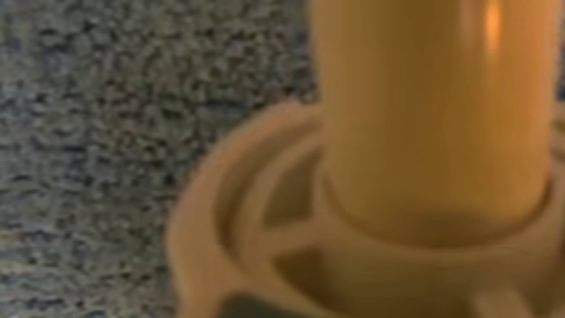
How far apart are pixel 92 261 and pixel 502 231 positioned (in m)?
0.061

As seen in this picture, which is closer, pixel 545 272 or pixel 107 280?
pixel 545 272

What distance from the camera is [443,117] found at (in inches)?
2.42

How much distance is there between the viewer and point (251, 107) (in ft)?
0.272

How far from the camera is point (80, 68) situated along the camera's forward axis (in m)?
0.086

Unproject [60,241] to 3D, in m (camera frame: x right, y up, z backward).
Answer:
(-0.030, -0.012, -0.100)

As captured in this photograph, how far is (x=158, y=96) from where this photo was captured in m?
0.085

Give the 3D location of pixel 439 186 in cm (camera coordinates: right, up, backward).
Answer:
(1.6, -0.3, -6.4)

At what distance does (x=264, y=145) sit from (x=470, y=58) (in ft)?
0.094

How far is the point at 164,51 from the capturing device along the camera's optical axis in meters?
0.082

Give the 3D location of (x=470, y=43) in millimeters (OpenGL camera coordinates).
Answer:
(17, 11, -59)

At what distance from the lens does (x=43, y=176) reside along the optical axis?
0.095 meters

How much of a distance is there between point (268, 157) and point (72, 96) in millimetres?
27

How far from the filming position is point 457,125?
0.062 m

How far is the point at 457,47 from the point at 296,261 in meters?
0.028

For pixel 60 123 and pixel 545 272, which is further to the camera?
pixel 60 123

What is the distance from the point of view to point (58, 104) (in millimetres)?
89

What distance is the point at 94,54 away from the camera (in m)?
0.085

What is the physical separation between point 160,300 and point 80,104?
0.103ft

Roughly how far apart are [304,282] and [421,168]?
1.8 centimetres
